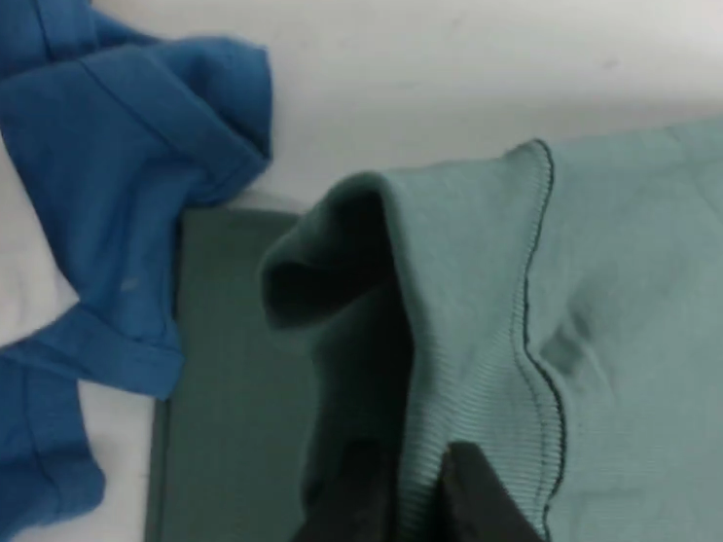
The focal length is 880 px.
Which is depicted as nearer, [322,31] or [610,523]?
[610,523]

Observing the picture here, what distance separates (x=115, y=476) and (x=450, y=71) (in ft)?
0.505

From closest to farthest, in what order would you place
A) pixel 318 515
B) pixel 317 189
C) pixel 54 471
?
pixel 318 515 → pixel 54 471 → pixel 317 189

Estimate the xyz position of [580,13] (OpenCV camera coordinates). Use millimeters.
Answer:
(71, -83, 283)

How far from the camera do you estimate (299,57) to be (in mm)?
264

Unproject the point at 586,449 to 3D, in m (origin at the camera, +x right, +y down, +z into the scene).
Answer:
(0.057, 0.045, 0.220)

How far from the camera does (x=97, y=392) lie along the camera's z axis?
0.790 feet

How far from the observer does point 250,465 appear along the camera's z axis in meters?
0.244

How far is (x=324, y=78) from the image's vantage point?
0.869 ft

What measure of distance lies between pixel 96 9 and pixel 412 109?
0.312ft

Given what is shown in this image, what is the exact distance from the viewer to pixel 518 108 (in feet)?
0.904

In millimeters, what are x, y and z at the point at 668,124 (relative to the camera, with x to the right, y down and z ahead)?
(99, -48, 283)

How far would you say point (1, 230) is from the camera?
205mm

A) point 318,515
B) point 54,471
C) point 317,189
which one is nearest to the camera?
point 318,515

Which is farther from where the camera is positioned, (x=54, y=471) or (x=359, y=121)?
(x=359, y=121)

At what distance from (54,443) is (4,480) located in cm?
1.5

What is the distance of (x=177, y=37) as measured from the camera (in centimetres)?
25.9

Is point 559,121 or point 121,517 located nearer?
point 121,517

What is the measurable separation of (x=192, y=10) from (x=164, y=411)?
4.57 inches

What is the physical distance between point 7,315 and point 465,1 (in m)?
0.164

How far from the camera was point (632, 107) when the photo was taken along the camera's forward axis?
28.2cm

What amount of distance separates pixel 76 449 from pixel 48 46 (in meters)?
0.106

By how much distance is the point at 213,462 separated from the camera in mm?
242
